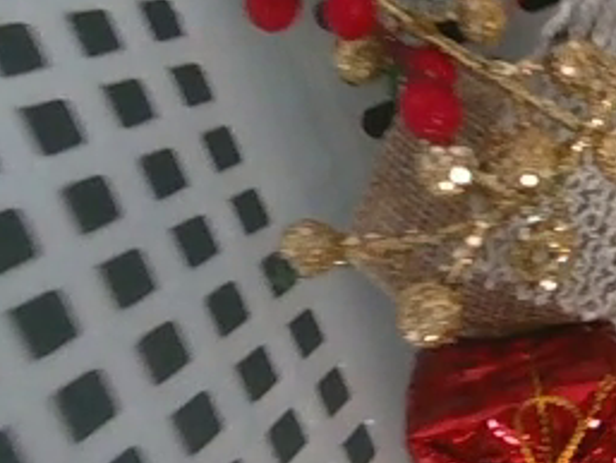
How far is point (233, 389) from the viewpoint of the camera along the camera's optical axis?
0.13 metres

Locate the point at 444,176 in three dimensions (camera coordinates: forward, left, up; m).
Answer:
(0.133, -0.019, 0.008)

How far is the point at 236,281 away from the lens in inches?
5.43

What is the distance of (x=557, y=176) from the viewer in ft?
0.41

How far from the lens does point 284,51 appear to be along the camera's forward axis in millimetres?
160

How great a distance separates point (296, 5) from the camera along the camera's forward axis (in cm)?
15.4

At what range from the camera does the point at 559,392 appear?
0.13 metres

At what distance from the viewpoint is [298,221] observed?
15.0 centimetres

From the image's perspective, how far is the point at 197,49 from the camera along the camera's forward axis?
14.4 centimetres

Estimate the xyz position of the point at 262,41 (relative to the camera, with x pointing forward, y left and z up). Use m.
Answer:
(0.157, 0.007, 0.031)

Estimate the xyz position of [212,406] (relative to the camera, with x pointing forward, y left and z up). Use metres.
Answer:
(0.128, 0.012, -0.023)

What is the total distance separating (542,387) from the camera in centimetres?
13.2
